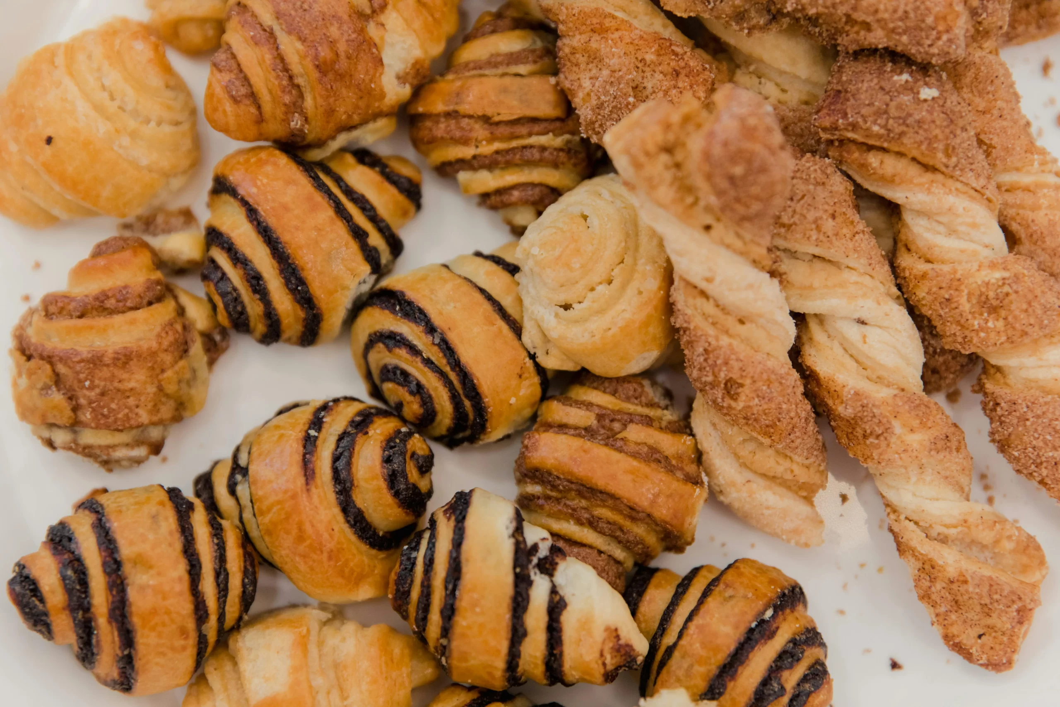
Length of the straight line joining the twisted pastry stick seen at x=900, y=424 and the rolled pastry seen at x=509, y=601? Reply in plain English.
I get 0.092 m.
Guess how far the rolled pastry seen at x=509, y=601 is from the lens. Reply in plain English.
0.237 m, roughly.
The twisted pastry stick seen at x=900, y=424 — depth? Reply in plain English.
I'd estimate 0.249 m.
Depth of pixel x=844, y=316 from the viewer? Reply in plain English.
The camera is 0.252 m from pixel x=844, y=316.
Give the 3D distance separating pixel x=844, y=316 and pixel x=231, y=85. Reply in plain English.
I'd say 0.142 m.
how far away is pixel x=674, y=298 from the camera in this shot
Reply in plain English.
Maybe 0.246 m.
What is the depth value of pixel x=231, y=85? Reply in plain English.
Close to 0.250 m.
